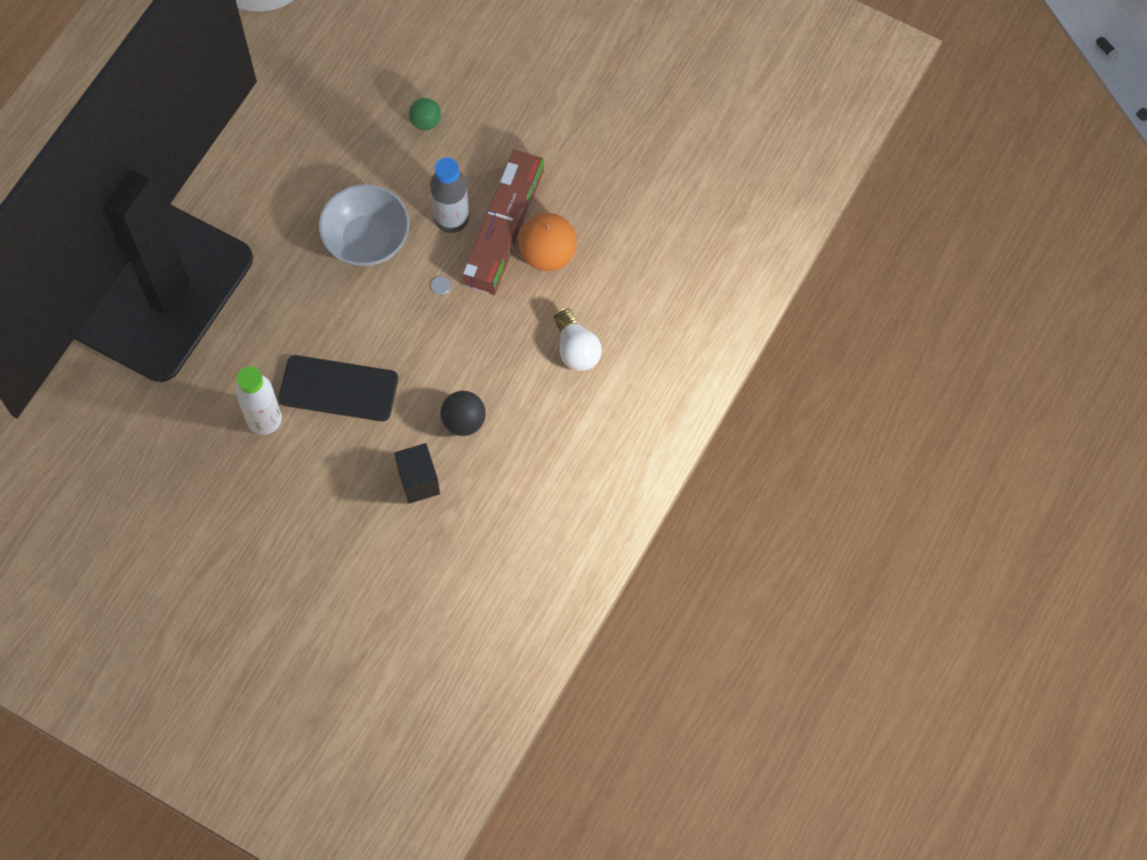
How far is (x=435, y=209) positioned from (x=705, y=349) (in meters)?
0.391

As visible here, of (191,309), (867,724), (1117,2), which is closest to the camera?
(191,309)

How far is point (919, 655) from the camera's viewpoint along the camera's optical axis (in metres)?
3.004

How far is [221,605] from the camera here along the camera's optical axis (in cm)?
239.4

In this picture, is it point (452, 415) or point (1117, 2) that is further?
point (1117, 2)

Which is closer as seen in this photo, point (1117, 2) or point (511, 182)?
point (511, 182)

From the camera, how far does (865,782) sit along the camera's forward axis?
2.932 m

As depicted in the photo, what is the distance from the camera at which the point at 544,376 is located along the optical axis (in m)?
2.509

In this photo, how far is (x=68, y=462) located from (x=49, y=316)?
24.6cm

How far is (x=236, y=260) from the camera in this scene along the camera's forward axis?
8.381 ft

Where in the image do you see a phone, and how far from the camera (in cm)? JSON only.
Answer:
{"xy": [338, 388], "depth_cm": 249.1}

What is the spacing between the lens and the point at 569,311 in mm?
2506

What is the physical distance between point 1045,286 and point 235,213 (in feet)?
4.516

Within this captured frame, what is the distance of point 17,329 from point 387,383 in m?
0.477

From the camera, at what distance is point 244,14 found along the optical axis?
2.704 m

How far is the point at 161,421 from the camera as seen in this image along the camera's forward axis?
8.141 ft

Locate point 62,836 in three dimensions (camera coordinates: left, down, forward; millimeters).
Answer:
(747, 594, 2891)

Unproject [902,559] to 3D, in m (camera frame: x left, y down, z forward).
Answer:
(-0.509, 0.200, 3.061)

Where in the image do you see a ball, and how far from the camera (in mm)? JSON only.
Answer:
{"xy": [424, 114], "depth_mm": 2603}
